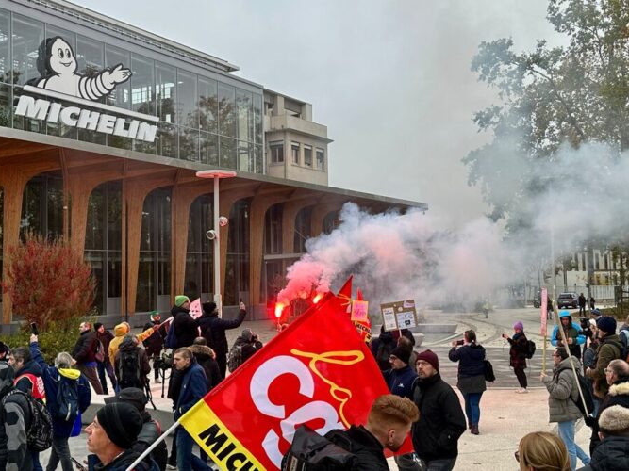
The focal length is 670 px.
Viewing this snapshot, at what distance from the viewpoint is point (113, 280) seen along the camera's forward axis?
3529 cm

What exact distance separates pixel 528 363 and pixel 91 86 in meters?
24.5

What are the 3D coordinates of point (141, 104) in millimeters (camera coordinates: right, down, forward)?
(-9358, -7135, 36163)

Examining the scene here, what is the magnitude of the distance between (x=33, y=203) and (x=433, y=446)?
3001 centimetres

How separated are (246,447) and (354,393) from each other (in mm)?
829

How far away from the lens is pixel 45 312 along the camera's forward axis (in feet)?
70.6

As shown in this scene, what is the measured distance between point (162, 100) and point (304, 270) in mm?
14074

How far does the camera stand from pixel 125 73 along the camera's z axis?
35106mm

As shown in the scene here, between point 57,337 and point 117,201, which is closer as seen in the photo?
point 57,337

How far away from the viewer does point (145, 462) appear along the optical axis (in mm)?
4026

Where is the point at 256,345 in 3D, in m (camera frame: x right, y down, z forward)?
(-1.05, 2.00, 12.23)

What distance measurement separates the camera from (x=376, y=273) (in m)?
31.2

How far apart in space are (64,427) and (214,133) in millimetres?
34306

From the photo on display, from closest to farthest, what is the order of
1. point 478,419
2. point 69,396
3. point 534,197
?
point 69,396
point 478,419
point 534,197

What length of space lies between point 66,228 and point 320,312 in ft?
101

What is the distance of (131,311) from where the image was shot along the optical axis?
1389 inches

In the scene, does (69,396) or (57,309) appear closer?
(69,396)

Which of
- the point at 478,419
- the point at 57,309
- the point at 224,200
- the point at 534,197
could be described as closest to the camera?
the point at 478,419

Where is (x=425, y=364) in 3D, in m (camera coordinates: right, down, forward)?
(1.00, 1.16, 6.12)

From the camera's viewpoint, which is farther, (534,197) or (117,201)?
(117,201)

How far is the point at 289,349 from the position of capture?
14.4ft

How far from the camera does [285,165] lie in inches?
2278

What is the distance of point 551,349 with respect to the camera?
24701mm
